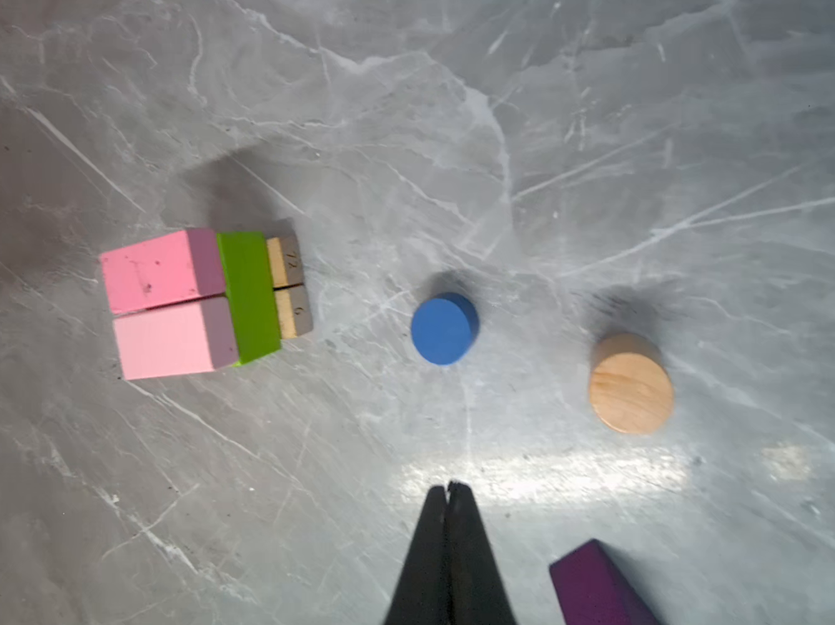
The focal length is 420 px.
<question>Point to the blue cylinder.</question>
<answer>(443, 329)</answer>
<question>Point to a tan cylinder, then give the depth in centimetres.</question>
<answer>(631, 383), 15.5cm</answer>
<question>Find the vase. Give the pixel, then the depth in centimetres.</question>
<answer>I can't tell, because I don't see any vase.</answer>
